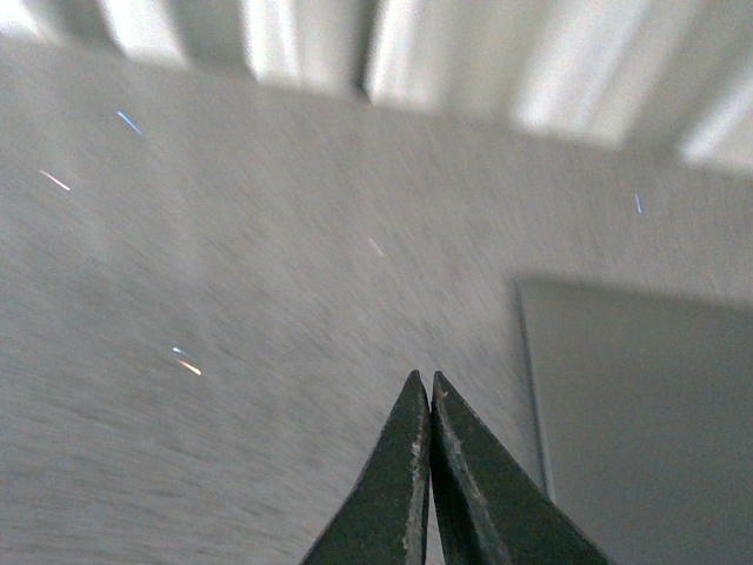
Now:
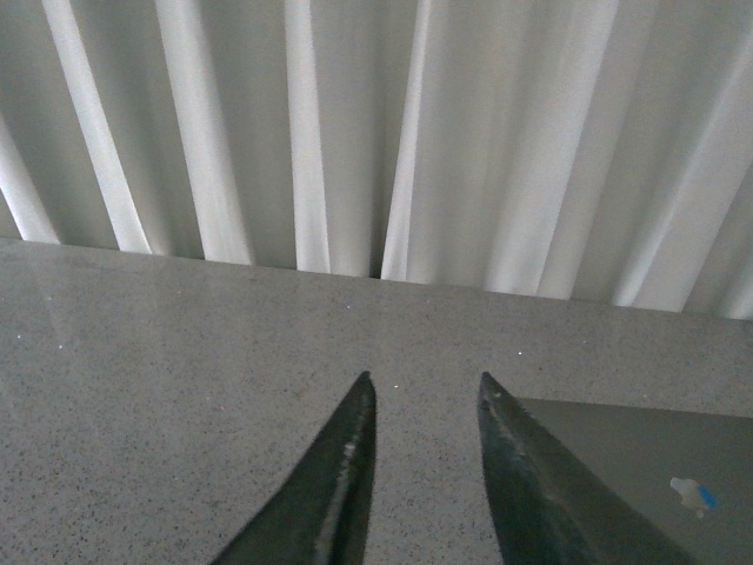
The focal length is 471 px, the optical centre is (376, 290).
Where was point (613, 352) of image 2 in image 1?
[675, 219]
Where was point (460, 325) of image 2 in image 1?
[473, 169]
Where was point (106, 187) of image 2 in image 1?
out of view
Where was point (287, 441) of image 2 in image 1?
[216, 320]
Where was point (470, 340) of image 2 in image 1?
[485, 191]
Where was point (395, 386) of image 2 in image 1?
[378, 248]
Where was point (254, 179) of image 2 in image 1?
out of view
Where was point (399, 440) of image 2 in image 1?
[378, 325]
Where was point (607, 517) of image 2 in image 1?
on the gripper
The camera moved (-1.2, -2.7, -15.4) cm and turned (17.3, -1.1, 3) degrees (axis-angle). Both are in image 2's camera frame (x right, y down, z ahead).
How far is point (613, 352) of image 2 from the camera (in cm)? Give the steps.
Match in image 1: (675, 219)
Lens distortion: small
Corrected for the turn = (675, 219) rotated by (-17.3, 1.1, -3) degrees = (686, 346)
Parallax in x = 686 - 613 = 73 px
Pixels from centre = 686 - 376 = 310 px
Depth = (focal length * move right - pixels from centre * move ahead) / parallax = (471 * (-1.2) - 310 * (-15.4)) / 73 = (-565.2 - (-4774)) / 73 = 4208.8 / 73 = 57.7 cm
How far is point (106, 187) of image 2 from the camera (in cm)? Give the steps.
Match in image 1: out of view, so can't triangulate
Depth ~ 65.9 cm
